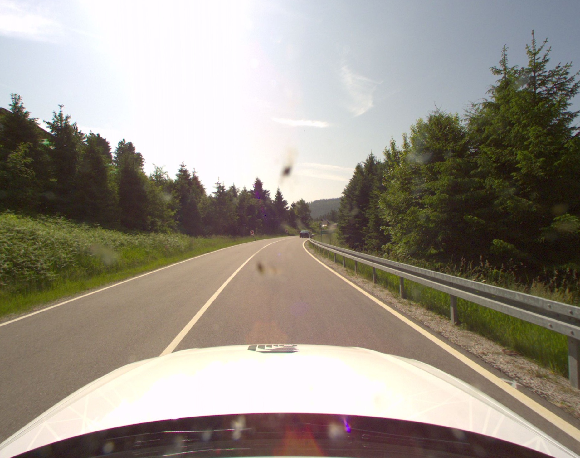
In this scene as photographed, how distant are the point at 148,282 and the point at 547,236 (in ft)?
47.4

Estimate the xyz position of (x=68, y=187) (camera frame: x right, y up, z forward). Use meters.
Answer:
(-14.38, 2.63, 18.53)

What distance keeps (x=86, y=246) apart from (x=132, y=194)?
11.7m

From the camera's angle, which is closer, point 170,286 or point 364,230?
point 170,286

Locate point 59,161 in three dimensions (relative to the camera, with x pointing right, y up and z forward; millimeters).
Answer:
(-15055, 4352, 18639)

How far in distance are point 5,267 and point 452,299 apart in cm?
1170

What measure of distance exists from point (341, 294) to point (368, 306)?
104 centimetres

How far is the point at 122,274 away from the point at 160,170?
38.4 metres

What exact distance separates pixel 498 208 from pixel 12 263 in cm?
1870

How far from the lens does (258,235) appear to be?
55.9 m

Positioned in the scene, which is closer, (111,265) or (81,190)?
(111,265)

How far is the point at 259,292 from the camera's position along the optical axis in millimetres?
7440

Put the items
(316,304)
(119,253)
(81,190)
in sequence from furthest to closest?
(81,190) > (119,253) > (316,304)

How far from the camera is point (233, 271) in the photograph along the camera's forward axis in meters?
11.2

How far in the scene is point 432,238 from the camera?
45.1 ft

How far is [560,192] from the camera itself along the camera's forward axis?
42.6ft

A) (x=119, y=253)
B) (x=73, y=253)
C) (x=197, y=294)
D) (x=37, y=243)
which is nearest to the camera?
(x=197, y=294)

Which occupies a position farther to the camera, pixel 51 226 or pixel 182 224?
pixel 182 224

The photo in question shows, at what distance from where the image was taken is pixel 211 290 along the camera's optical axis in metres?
7.64

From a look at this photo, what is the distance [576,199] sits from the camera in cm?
1382

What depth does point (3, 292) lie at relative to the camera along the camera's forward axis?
7620mm

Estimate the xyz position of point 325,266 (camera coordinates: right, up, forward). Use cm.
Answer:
(143, -155, 1299)

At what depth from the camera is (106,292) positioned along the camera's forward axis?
7.82 meters
